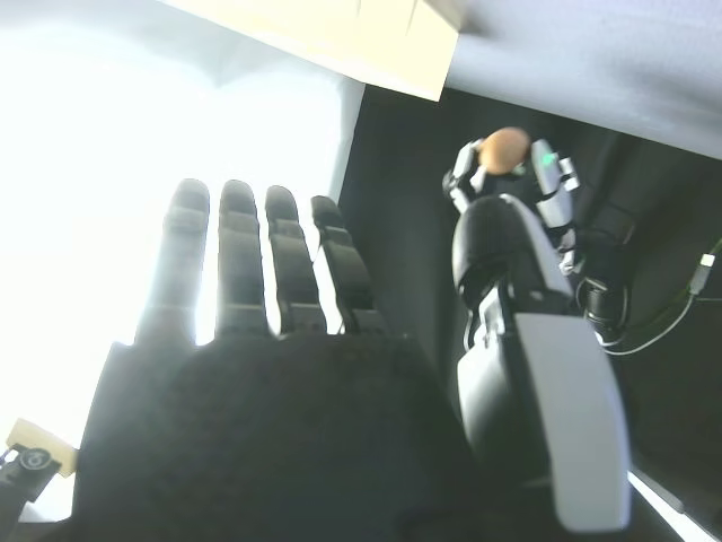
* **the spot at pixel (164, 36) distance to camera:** 39.3 cm
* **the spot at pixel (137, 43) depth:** 37.4 cm
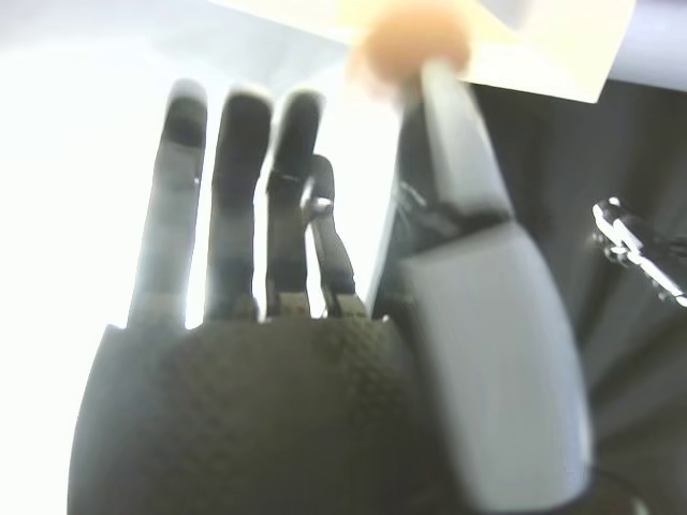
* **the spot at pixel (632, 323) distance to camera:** 70.8 cm
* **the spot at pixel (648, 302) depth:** 68.0 cm
